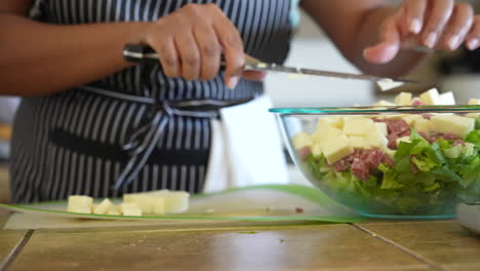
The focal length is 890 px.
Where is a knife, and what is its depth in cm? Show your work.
Position in the image: (262, 66)
Opposite edges: (123, 50), (431, 84)
Size in pixels = sqrt((431 - 123)**2 + (84 - 50)**2) = 310 px
True size ~ 30.9 cm
Depth = focal length * true size / size in pixels = 890 * 30.9 / 310 = 88.7 cm
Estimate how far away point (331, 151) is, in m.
0.764
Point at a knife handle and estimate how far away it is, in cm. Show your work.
Position in the image: (153, 55)
Opposite edges: (123, 51), (260, 63)
Size in pixels = sqrt((260 - 123)**2 + (63 - 51)**2) = 138 px
True size ~ 13.7 cm
Depth = focal length * true size / size in pixels = 890 * 13.7 / 138 = 88.4 cm
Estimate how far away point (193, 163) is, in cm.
108.8
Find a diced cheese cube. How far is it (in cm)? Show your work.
Position in the image: (452, 124)
Opposite edges: (431, 121), (474, 126)
Size in pixels = sqrt((474 - 431)**2 + (126 - 121)**2) = 43 px
True size ~ 3.6 cm
Depth = focal length * true size / size in pixels = 890 * 3.6 / 43 = 74.5 cm
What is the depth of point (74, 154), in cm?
107.9
